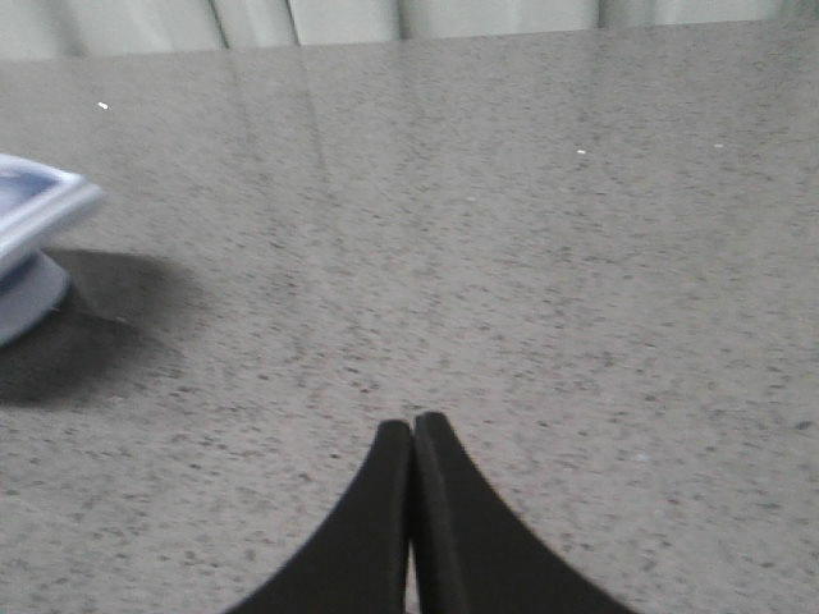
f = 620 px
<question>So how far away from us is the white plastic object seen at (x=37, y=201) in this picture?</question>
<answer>The depth is 0.235 m.</answer>
